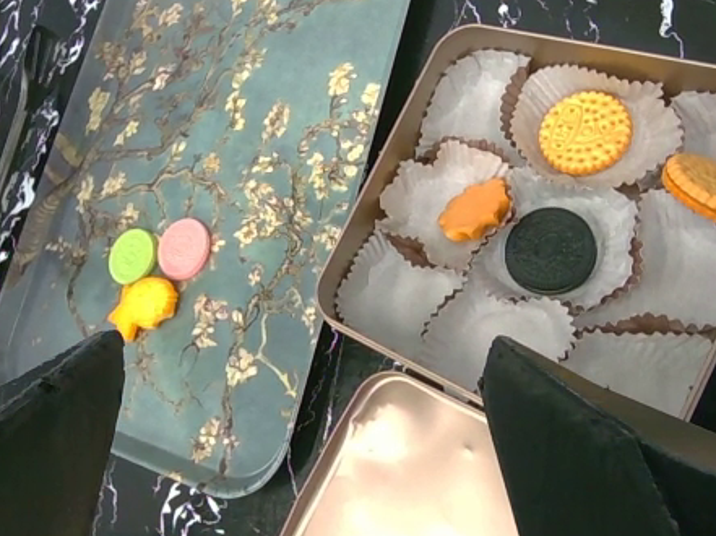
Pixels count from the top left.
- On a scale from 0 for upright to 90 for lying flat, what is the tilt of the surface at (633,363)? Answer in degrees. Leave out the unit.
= 82
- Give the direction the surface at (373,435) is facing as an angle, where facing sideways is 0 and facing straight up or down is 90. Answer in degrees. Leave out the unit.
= 88
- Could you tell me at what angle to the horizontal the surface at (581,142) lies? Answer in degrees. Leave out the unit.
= 1
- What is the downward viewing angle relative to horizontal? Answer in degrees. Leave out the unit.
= 61
